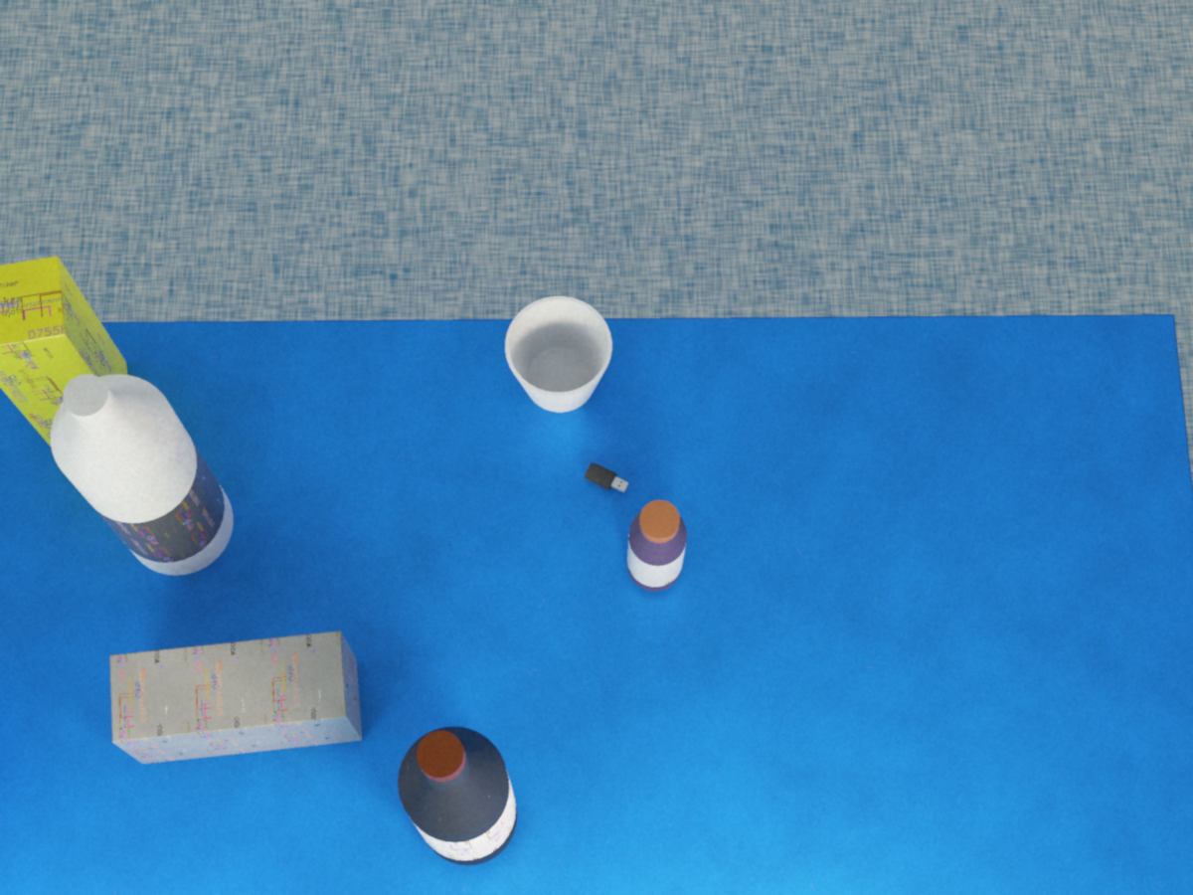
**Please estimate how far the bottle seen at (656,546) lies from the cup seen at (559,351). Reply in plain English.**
It's about 0.24 meters.

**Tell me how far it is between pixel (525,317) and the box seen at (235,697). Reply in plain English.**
Around 0.38 meters.

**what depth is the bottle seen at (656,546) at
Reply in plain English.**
Estimated at 1.47 meters.

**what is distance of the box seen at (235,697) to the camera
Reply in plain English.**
Maybe 1.44 meters.

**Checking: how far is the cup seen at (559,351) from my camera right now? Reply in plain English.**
1.64 meters.

